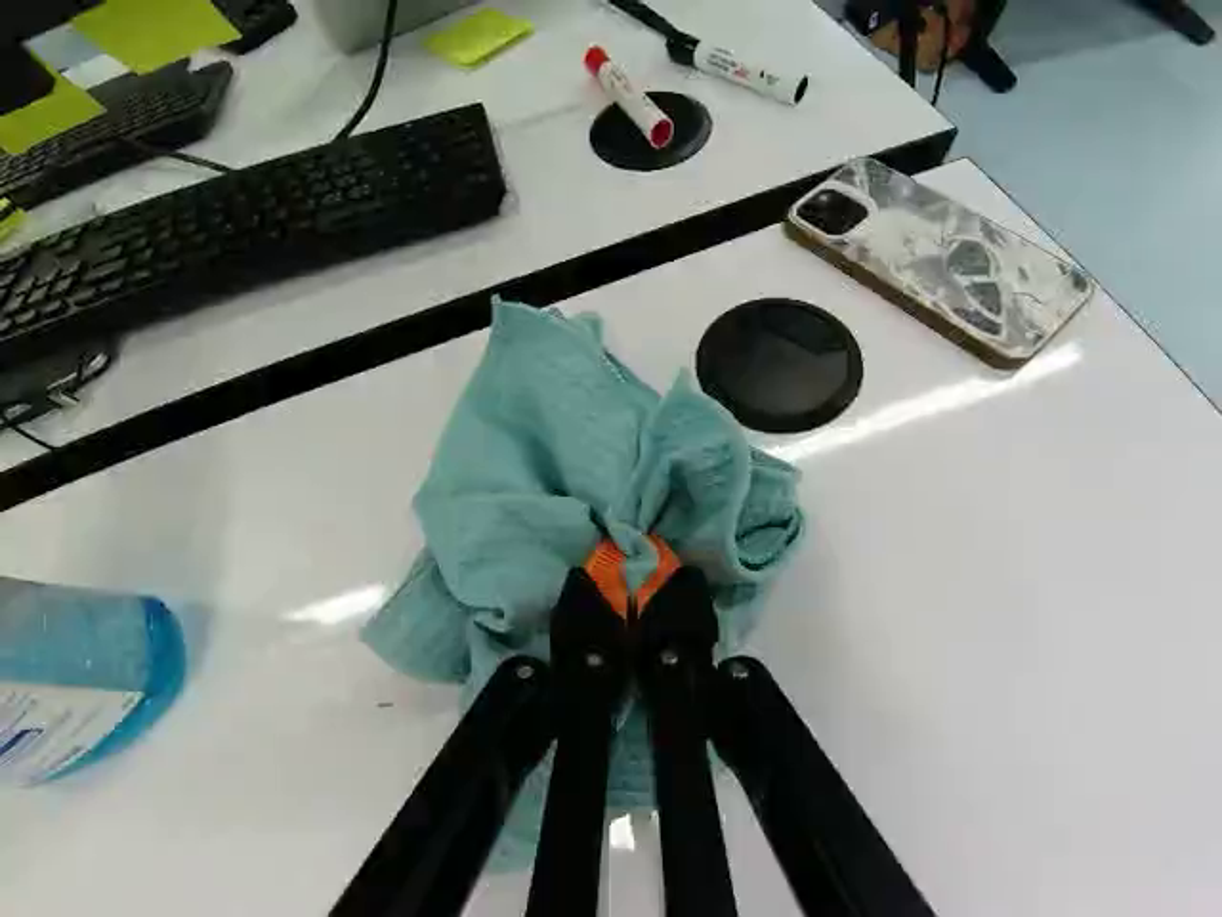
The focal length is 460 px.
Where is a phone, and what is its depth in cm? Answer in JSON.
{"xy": [940, 256], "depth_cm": 26.0}
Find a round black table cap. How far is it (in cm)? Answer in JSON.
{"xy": [778, 363], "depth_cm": 25.2}
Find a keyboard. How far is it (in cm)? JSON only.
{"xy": [251, 216], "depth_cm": 30.0}
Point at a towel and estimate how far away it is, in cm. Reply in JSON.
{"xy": [526, 438], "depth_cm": 16.5}
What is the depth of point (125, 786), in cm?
19.9
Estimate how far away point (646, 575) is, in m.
0.14
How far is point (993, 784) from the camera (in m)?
0.17
